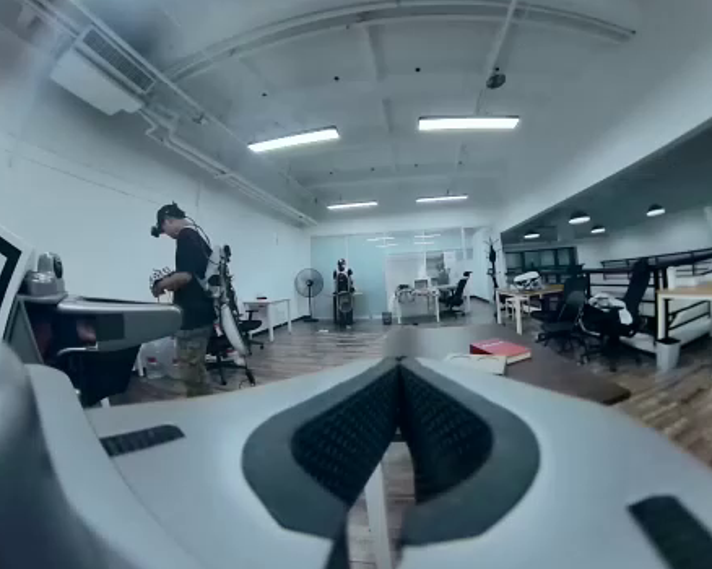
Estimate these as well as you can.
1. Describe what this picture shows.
A wide-angle view from a gripper shows a bright office-like workspace with desks, chairs, a wooden floor and a person in a cap standing on the left.
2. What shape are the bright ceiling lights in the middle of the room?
Long, thin rectangles
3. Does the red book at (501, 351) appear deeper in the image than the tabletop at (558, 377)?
Yep.
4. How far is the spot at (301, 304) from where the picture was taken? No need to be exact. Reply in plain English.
That's 6.5 m.
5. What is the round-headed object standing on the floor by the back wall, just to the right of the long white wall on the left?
It is a standing electric fan.
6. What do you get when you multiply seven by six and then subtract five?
The result is 37.
